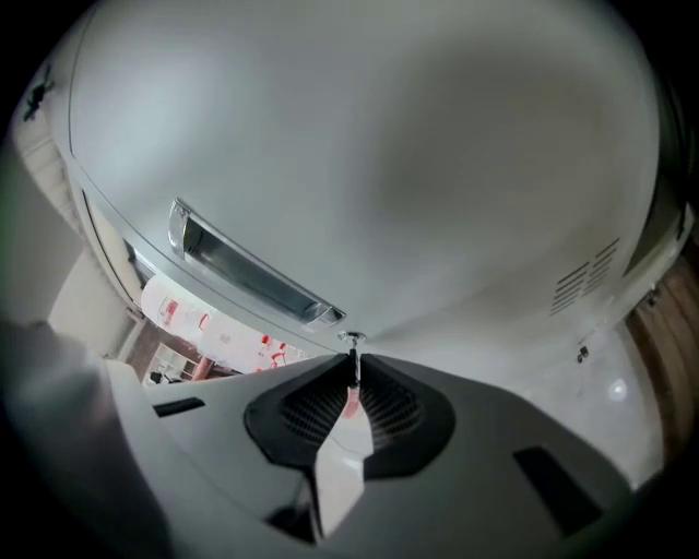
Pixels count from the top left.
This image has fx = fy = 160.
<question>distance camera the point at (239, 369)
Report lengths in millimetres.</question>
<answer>840 mm or so.</answer>
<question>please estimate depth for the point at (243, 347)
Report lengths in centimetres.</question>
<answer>I'd say 86 cm.</answer>
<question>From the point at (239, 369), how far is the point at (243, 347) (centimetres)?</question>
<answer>Looks like 16 cm.</answer>
